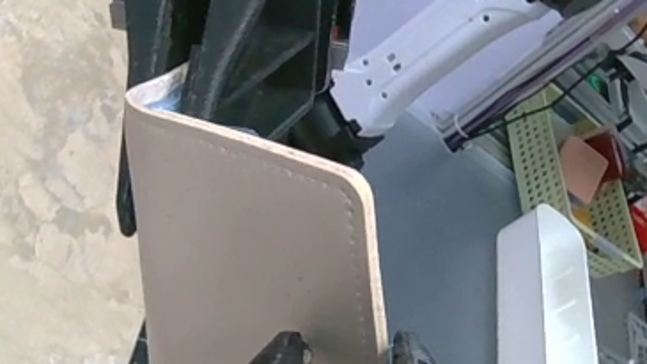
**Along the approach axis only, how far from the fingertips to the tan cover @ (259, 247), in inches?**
roughly 0.8 inches

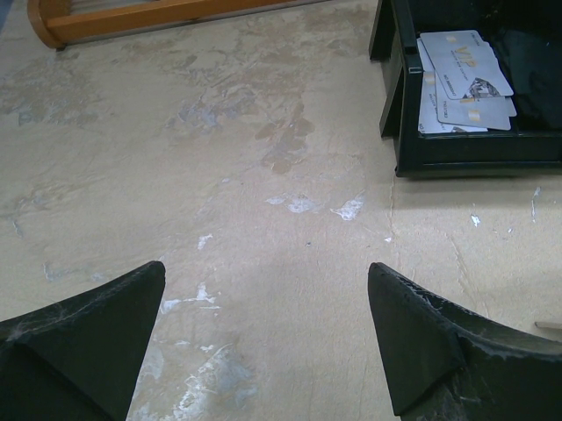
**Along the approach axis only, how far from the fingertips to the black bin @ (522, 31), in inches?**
roughly 8.0 inches

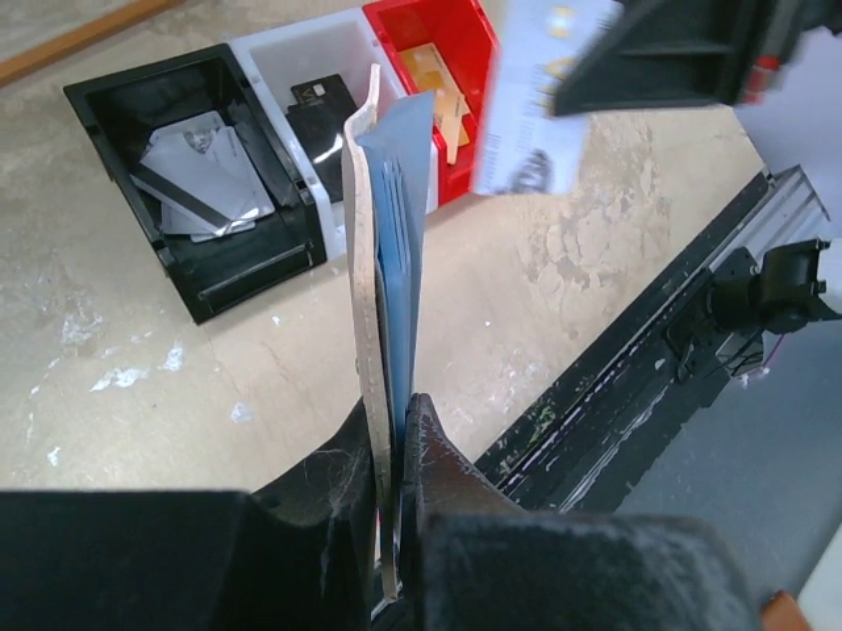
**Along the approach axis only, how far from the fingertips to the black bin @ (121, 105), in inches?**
roughly 11.6 inches

